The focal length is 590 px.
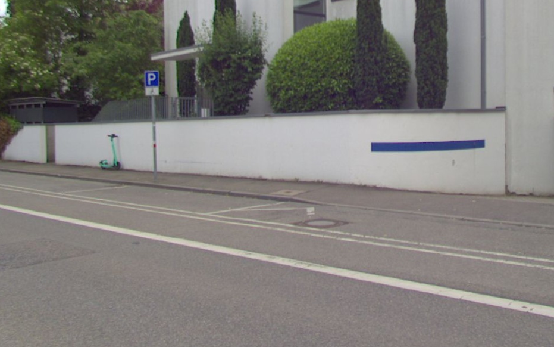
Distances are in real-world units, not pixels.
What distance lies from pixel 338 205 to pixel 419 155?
250 cm

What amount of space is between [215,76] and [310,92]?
3.44 m

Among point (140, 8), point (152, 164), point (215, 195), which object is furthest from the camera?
point (140, 8)

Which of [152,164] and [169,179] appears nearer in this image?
[169,179]

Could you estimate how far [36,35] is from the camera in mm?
29179

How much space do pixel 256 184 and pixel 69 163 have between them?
1158 cm

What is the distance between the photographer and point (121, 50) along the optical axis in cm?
2681

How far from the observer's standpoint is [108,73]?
85.8ft

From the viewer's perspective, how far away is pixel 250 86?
17119 mm

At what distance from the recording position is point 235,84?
1690 cm

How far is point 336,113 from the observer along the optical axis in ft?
43.7

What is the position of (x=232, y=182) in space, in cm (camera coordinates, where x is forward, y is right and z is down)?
(1582, -113, 21)

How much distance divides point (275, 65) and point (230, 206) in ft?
17.4

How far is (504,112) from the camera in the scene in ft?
46.6

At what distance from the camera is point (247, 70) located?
1619cm

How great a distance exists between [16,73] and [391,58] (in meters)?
19.7

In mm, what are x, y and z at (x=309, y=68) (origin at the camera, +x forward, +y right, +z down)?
(15096, 855, -2617)

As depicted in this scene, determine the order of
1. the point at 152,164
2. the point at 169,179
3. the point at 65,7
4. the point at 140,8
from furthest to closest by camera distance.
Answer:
the point at 140,8
the point at 65,7
the point at 152,164
the point at 169,179

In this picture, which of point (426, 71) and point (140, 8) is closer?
point (426, 71)

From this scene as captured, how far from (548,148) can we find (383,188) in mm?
5883

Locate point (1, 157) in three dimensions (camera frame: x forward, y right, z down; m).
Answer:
(29.84, -12.96, -0.79)

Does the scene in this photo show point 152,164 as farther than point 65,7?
No

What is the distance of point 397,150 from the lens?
12.8 m
